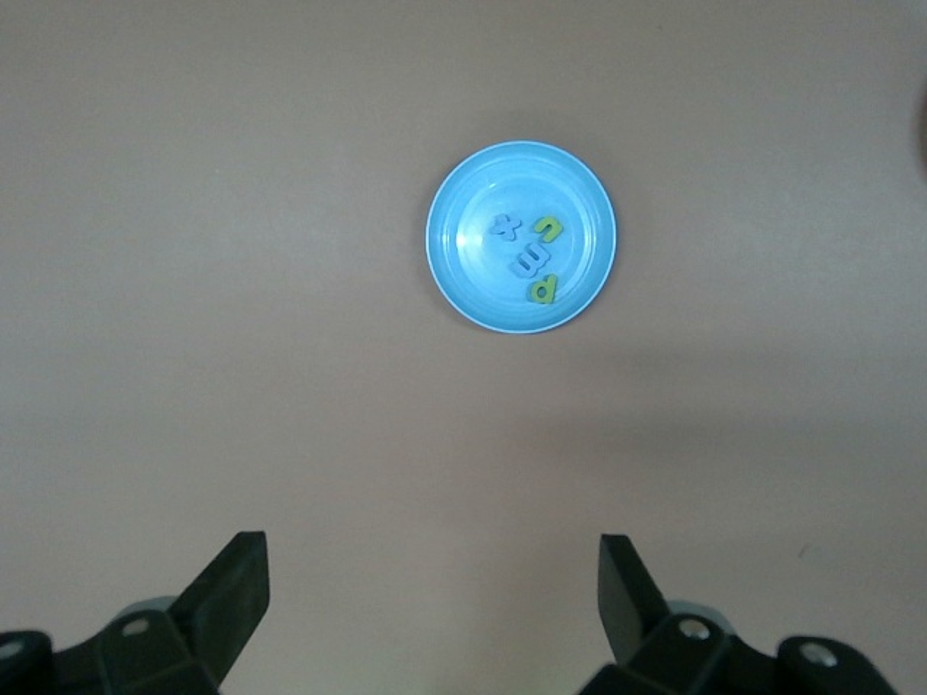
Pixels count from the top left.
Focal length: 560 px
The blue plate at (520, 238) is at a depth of 60.7 centimetres.
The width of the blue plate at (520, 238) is 20.0 centimetres.
